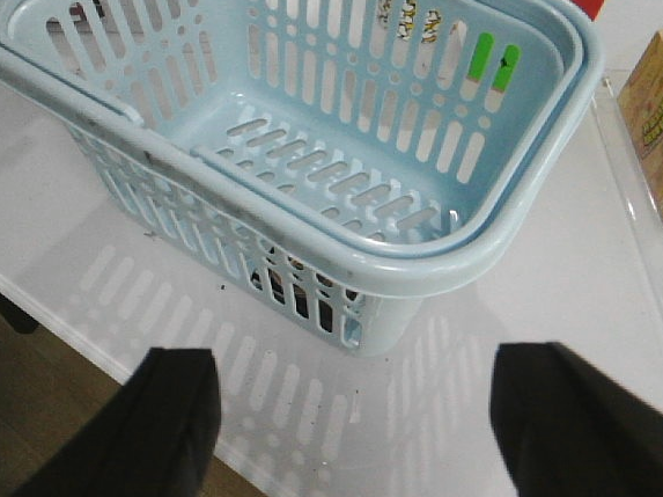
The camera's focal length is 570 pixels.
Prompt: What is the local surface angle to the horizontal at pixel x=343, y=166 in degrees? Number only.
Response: 1

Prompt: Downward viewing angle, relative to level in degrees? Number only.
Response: 58

